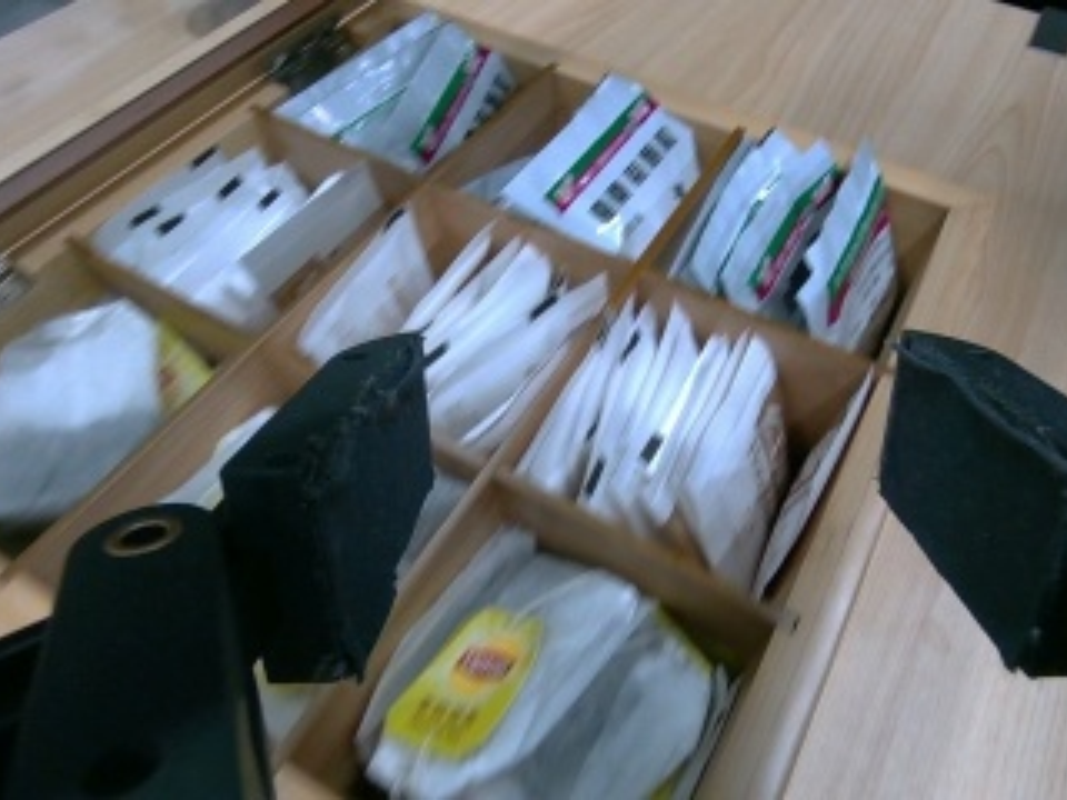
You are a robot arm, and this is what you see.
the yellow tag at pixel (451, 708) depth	137 mm
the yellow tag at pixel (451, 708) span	32 mm
